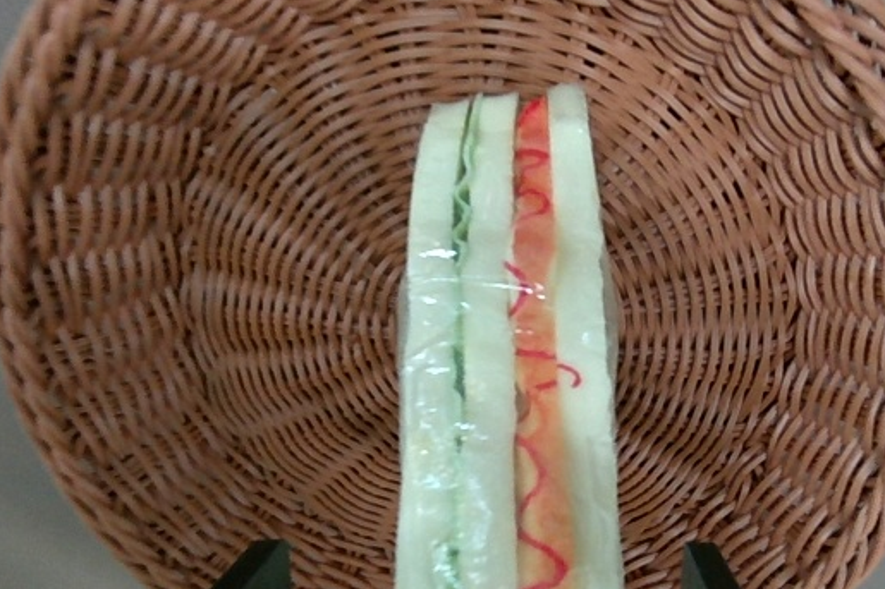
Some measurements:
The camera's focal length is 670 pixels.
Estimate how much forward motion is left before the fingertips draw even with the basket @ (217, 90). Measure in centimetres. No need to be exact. 7 centimetres
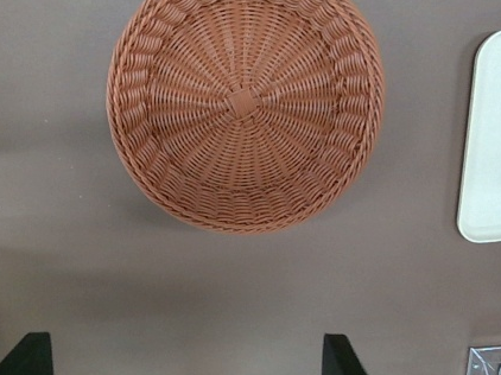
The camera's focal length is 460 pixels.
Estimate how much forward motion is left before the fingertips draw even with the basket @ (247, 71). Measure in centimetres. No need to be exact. 38 centimetres
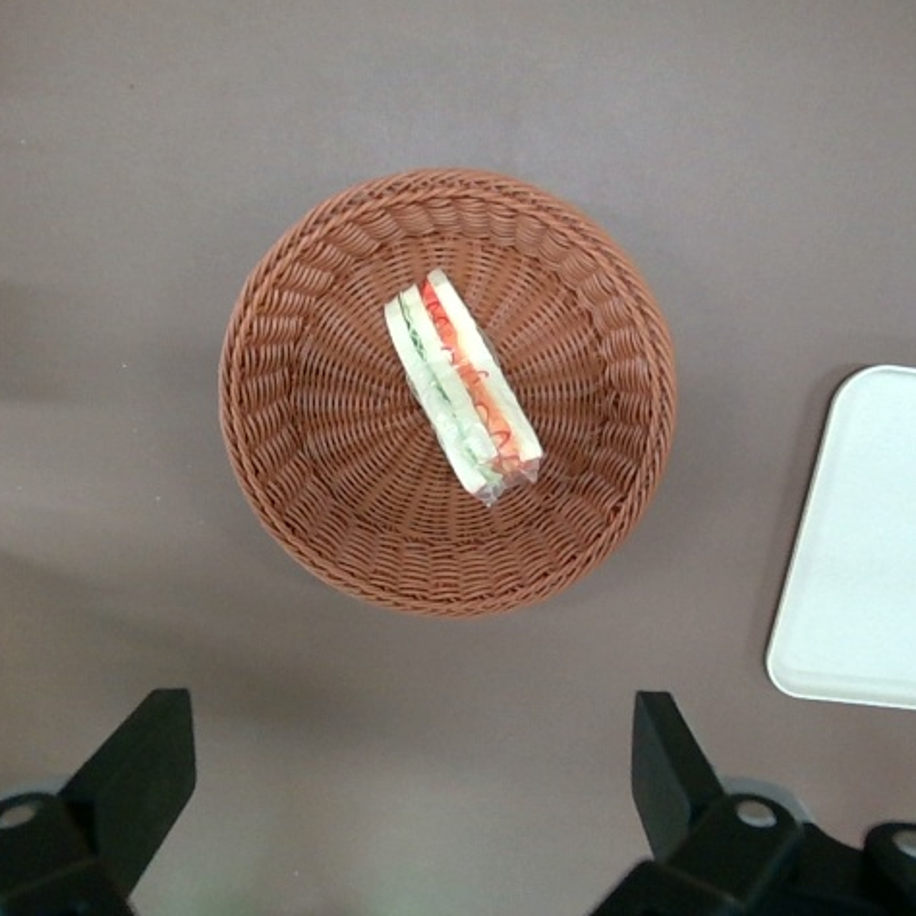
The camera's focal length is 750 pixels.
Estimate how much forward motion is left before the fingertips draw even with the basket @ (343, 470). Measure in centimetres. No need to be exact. 38 centimetres
